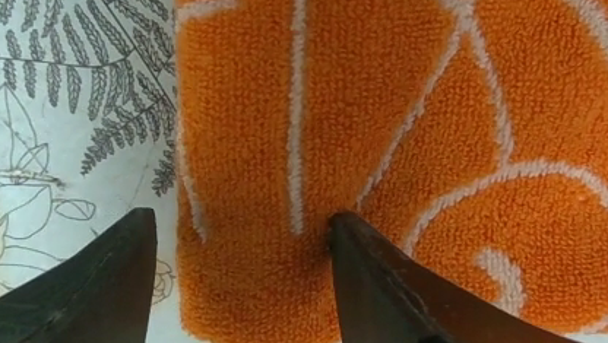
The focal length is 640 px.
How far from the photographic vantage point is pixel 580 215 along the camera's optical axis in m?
0.158

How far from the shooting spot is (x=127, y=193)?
6.30 inches

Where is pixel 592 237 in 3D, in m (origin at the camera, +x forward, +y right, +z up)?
(0.160, 0.069, -0.016)

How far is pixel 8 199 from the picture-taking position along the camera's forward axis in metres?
0.155

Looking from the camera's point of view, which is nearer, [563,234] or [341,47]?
[341,47]

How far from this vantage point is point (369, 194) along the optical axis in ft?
0.489

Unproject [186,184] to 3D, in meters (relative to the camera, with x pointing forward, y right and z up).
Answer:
(0.142, -0.027, -0.003)

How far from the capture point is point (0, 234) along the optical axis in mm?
158

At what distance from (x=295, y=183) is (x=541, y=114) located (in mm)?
58

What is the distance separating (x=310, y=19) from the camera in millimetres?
132

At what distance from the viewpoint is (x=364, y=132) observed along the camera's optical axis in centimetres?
14.3

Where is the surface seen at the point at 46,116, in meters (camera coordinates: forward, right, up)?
(0.150, -0.063, 0.014)

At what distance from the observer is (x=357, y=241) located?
0.394 feet

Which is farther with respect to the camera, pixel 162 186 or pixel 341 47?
pixel 162 186

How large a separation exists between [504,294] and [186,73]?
93mm

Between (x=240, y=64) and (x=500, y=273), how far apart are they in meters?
0.081

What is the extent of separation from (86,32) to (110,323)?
7.7 centimetres

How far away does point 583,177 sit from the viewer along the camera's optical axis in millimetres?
155

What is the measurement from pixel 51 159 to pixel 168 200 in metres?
0.031

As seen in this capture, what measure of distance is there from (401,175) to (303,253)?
0.029 m
